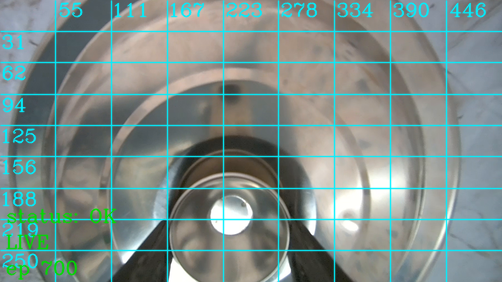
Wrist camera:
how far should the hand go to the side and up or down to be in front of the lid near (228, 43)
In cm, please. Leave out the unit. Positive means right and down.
-0.2, -7.8

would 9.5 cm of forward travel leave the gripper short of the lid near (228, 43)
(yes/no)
no

